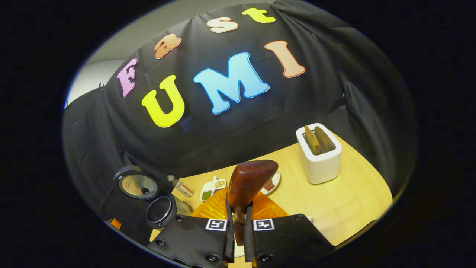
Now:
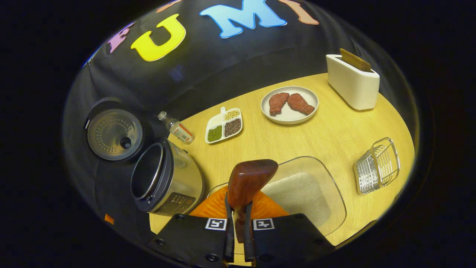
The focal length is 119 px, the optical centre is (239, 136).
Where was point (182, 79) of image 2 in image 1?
[186, 148]
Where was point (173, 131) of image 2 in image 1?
[178, 189]
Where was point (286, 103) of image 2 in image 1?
hidden
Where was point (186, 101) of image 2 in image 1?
[189, 164]
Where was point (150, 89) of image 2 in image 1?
[161, 148]
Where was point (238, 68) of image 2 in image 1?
[228, 143]
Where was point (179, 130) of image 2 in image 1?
[182, 189]
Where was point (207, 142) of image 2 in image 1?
[201, 200]
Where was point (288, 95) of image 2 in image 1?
hidden
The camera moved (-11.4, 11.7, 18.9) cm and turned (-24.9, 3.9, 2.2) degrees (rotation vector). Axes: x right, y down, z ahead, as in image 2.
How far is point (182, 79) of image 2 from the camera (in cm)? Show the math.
Match in image 1: (186, 148)
Lens distortion: too large to triangulate
Estimated depth ≈ 49.6 cm
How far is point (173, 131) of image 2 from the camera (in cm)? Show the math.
Match in image 1: (178, 189)
Lens distortion: too large to triangulate
Estimated depth ≈ 42.1 cm
